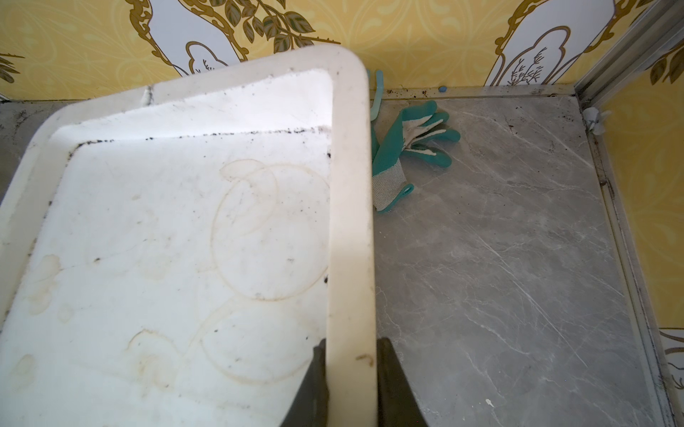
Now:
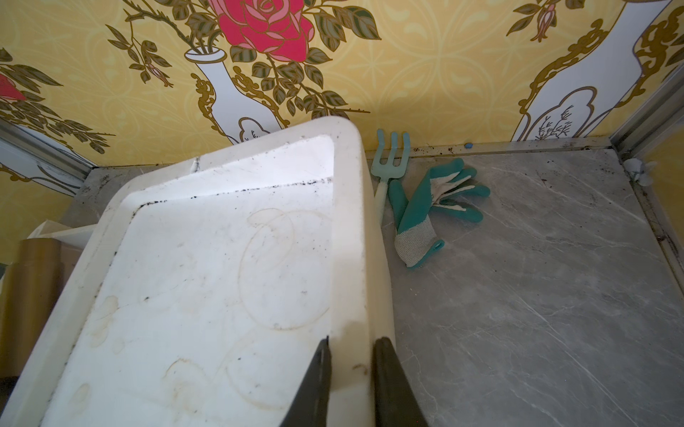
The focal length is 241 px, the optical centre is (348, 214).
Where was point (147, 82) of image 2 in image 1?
out of view
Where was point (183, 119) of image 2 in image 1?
[114, 40]
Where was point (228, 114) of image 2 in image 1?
[171, 35]
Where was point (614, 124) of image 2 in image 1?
[581, 71]
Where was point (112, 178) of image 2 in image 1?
[31, 115]
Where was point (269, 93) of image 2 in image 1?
[221, 10]
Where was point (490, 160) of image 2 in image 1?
[462, 104]
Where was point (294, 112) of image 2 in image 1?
[253, 38]
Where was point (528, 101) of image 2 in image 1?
[505, 40]
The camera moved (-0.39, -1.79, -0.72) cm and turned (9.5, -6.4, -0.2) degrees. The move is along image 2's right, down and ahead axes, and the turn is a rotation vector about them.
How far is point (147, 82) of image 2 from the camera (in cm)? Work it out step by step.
In image 1: out of view, so can't triangulate
Estimated depth ≈ 41.1 cm
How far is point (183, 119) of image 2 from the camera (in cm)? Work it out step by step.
In image 1: (114, 40)
Lens distortion: small, but non-square pixels can throw off triangulation
Estimated depth ≈ 47.4 cm
